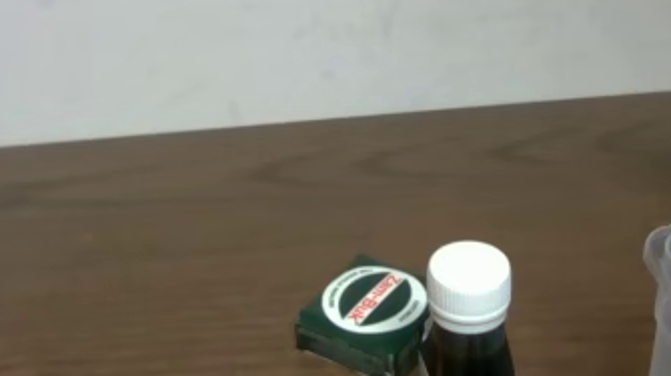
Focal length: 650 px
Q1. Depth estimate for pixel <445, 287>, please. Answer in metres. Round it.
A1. around 0.22m

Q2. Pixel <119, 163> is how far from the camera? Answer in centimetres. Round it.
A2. around 59cm

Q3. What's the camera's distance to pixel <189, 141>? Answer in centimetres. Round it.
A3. around 62cm

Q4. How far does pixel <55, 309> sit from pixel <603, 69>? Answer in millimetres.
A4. around 497mm

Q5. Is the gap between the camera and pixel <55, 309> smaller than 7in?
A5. no

